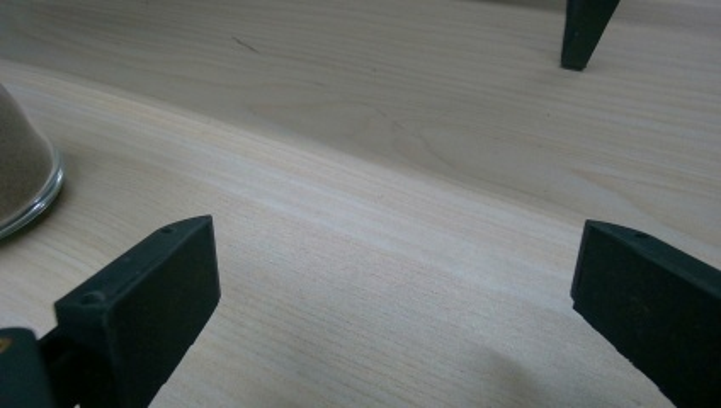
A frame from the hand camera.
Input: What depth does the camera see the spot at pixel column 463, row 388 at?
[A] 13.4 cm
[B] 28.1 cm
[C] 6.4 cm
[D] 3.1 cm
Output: A
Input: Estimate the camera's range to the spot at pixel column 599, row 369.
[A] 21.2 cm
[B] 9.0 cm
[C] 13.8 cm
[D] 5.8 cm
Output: C
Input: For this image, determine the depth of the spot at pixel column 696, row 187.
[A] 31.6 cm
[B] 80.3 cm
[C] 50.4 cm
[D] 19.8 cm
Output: D
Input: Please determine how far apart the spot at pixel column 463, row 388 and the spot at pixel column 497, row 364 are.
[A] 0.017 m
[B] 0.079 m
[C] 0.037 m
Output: A
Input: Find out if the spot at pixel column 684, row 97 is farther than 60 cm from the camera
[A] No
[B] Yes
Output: A
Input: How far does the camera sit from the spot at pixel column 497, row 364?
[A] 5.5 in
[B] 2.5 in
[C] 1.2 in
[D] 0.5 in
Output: A
